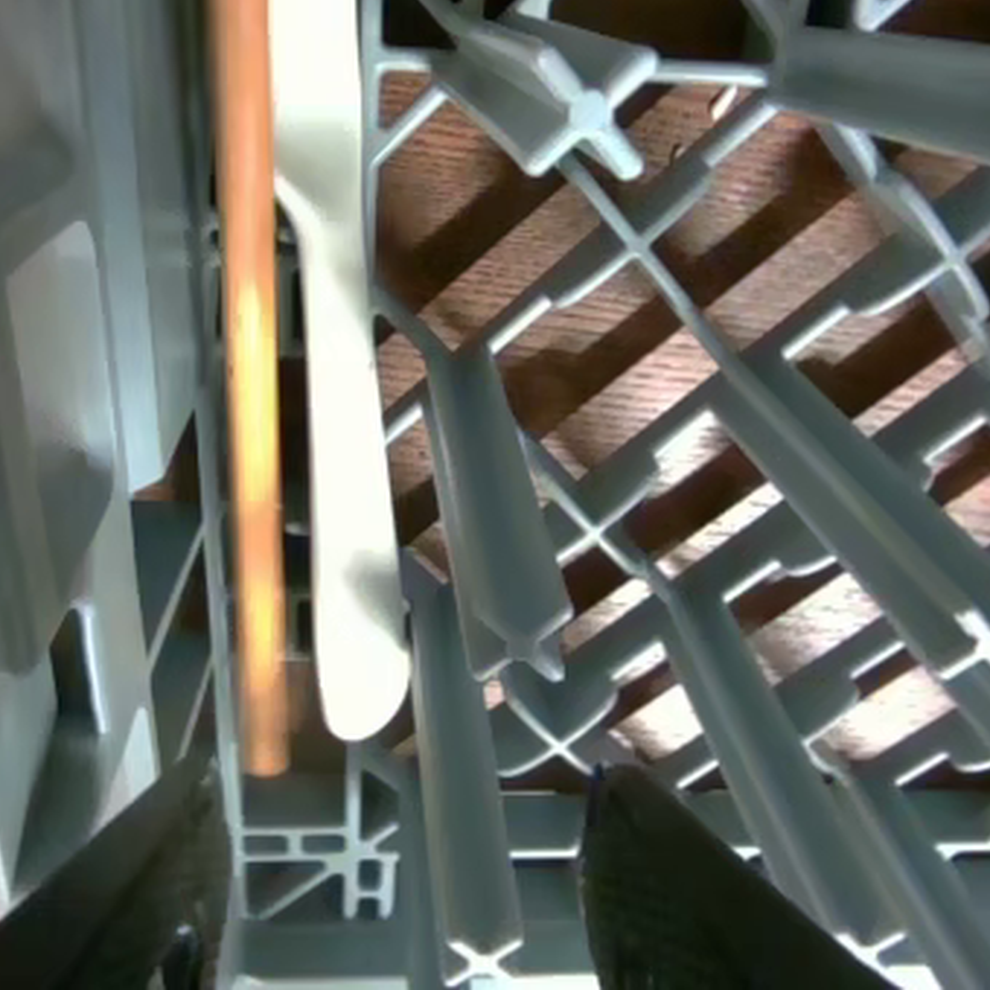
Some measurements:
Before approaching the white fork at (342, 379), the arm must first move 1.1 cm to the left and 1.9 cm up.
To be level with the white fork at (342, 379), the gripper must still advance 7.7 cm.
